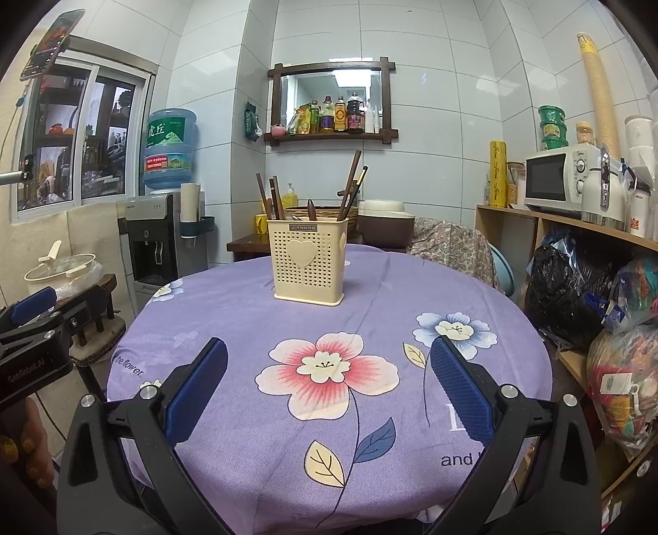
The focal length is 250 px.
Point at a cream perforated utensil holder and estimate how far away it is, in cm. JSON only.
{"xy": [309, 261], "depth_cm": 44.9}
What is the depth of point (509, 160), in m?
1.10
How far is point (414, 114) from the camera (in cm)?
121.0
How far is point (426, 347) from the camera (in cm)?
32.2
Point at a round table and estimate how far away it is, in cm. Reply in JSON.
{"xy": [255, 312], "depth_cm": 42.8}
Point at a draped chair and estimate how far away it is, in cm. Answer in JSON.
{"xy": [452, 246], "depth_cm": 93.2}
